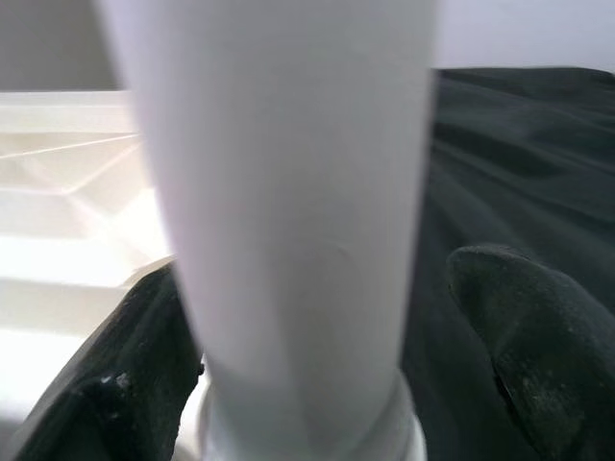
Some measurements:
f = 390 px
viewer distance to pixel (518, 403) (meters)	0.072
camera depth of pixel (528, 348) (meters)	0.068
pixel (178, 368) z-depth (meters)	0.068
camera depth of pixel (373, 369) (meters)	0.073
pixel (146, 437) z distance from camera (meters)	0.062
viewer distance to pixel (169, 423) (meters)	0.068
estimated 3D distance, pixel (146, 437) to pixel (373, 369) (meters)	0.041
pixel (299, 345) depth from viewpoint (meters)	0.062
